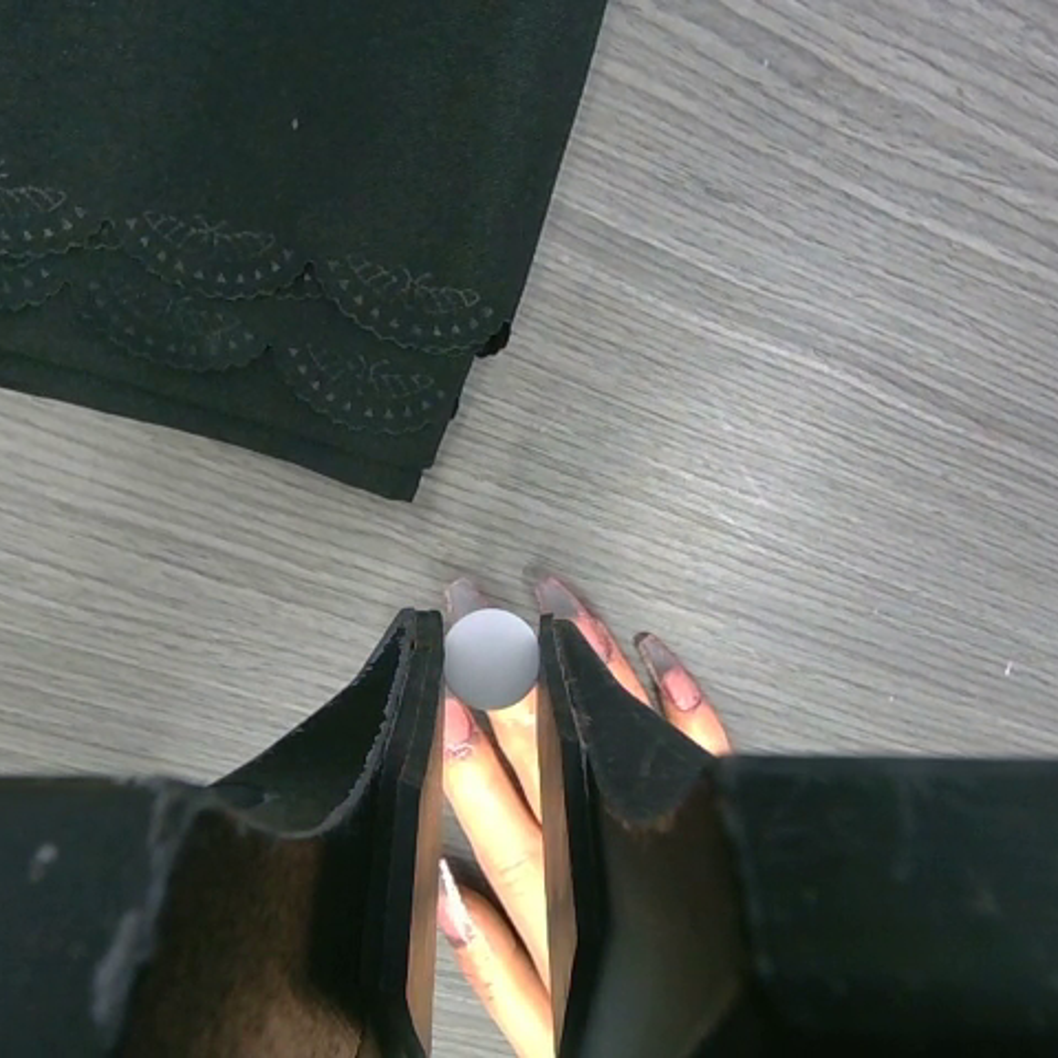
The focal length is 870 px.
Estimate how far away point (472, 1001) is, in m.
0.241
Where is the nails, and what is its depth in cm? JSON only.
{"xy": [679, 688], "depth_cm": 20.7}
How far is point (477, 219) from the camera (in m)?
0.159
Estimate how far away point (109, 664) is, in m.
0.195
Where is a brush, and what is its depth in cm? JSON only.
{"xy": [492, 657], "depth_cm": 15.2}
